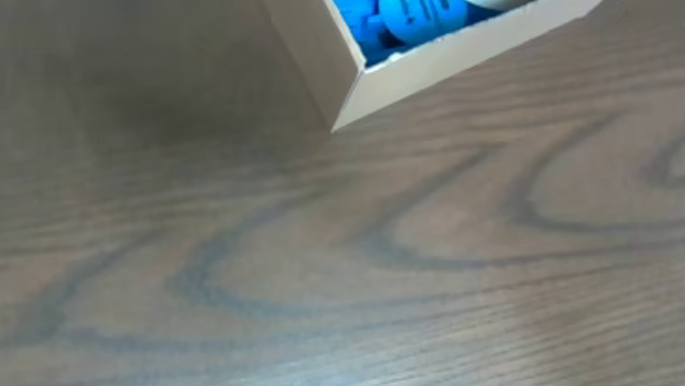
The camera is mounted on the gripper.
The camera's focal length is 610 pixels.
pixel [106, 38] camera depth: 0.367 m.
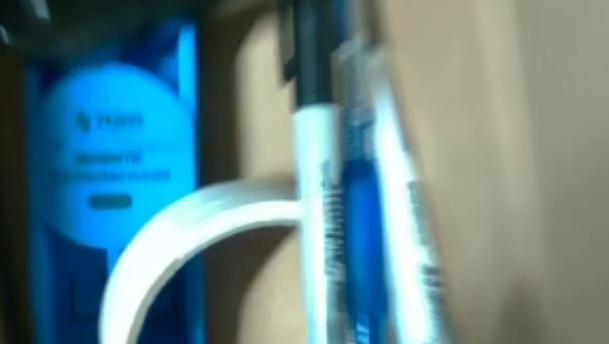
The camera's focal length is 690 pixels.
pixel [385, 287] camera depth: 0.195 m.
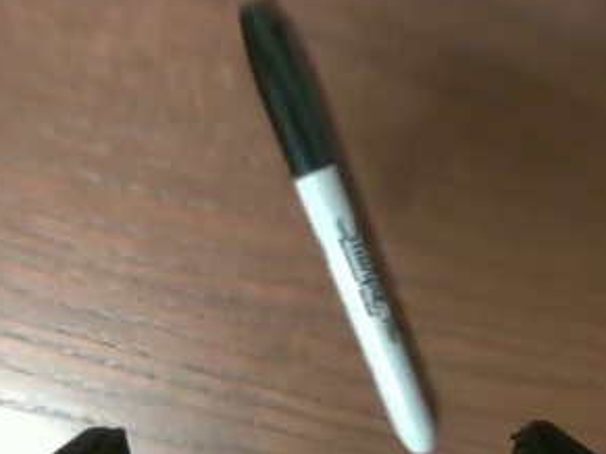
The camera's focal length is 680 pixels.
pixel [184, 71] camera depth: 0.195 m.
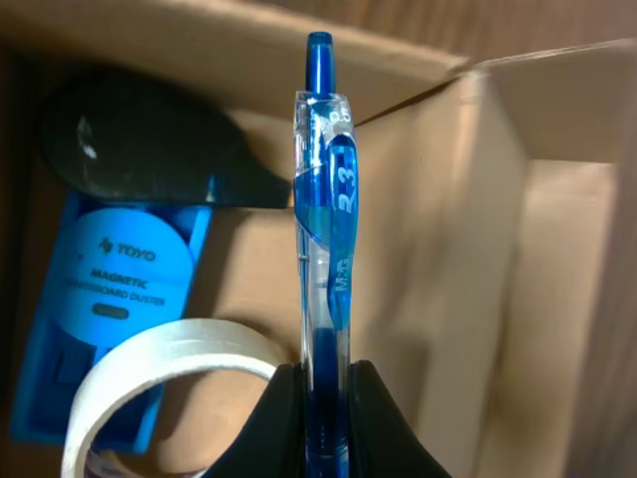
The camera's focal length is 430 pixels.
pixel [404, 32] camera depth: 0.209 m.
